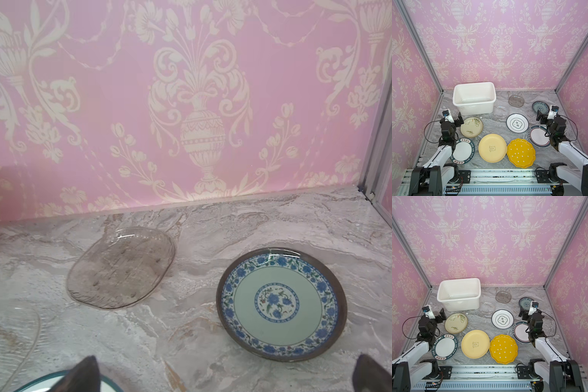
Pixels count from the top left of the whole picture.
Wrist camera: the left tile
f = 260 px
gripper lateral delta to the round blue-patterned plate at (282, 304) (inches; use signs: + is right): +2.9
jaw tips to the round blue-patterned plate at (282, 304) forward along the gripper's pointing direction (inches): 7.0
